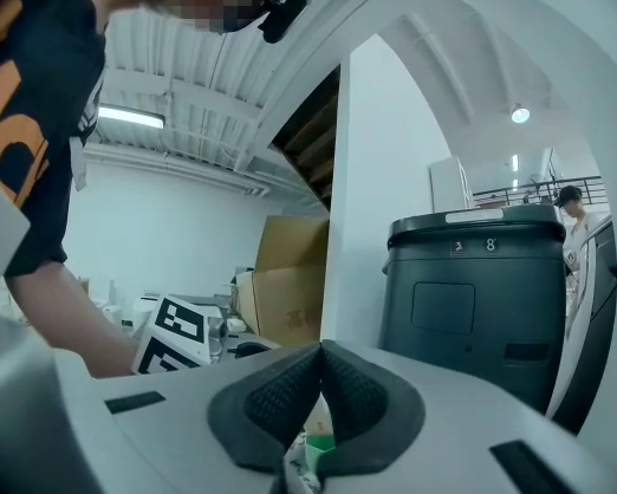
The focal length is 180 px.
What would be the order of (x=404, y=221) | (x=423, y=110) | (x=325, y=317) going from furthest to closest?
(x=423, y=110) → (x=325, y=317) → (x=404, y=221)

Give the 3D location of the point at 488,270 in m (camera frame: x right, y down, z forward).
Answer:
(0.417, 0.052, 0.295)

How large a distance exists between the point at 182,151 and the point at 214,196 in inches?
36.87

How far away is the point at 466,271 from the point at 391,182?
0.706 metres

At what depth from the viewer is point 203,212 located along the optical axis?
2908 mm

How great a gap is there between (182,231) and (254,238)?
1.274 metres

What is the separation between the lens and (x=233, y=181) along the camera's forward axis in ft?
9.594

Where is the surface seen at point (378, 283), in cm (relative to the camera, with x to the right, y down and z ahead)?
(31.9, 16.4, 76.1)

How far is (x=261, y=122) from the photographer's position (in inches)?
66.39

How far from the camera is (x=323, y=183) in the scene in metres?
2.407

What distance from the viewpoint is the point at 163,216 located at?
256.9cm

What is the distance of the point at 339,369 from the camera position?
8.7 cm

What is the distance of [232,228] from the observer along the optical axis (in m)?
3.136

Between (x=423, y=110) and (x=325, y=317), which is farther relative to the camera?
(x=423, y=110)

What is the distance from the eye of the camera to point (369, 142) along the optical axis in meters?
0.826

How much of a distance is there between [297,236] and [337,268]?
0.214 meters

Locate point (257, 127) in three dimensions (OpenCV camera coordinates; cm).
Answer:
(-58.8, -132.8, 175.3)

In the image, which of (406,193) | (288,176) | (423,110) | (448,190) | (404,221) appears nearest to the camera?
(404,221)

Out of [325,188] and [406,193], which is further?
[325,188]

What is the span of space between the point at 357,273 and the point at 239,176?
2914 millimetres

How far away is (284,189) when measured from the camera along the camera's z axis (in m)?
3.428

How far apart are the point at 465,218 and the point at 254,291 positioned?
76.8 cm

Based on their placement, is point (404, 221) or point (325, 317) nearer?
point (404, 221)
